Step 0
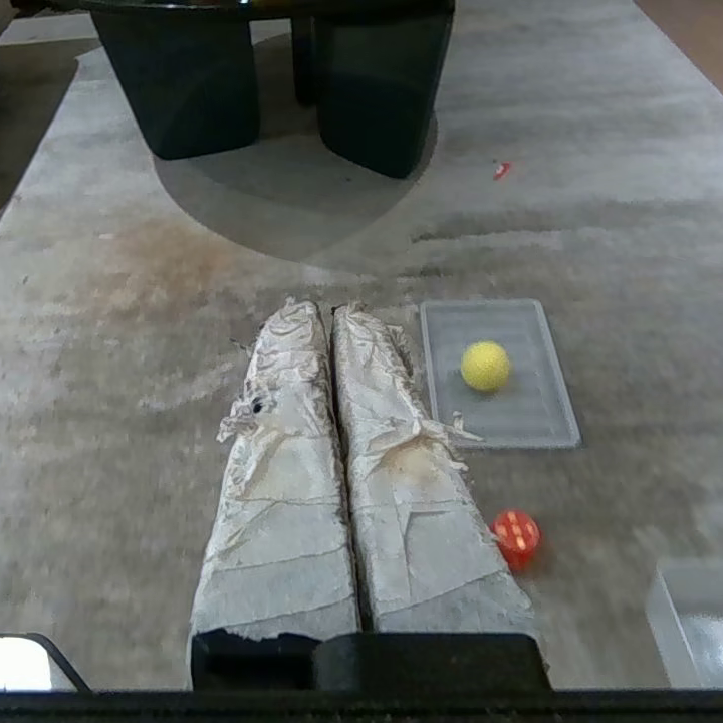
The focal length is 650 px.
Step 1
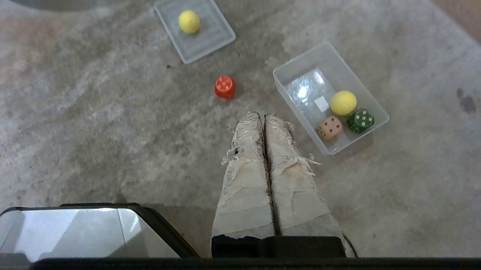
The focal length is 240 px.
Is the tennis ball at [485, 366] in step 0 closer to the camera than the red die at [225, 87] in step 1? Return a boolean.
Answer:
false
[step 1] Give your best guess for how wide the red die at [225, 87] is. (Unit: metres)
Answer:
0.06 m
